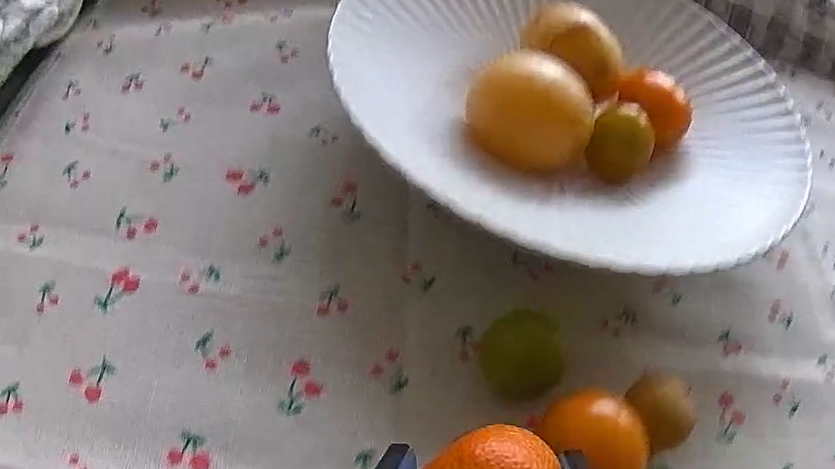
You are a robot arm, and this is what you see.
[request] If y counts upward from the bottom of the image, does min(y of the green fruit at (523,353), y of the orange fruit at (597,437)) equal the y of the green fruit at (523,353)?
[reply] no
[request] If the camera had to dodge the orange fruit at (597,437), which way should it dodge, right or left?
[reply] left
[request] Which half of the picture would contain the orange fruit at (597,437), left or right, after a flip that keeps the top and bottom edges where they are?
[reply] left
